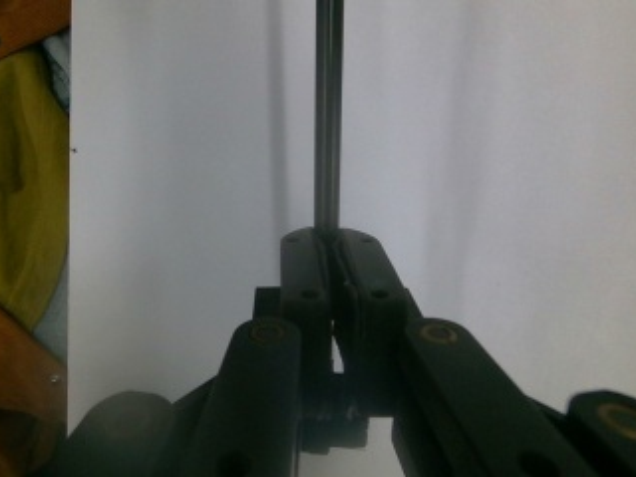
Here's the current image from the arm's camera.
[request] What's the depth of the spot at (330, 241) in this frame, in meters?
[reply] 0.098 metres.
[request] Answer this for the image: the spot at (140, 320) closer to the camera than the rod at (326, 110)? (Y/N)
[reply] N.
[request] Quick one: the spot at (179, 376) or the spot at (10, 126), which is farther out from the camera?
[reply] The spot at (10, 126).
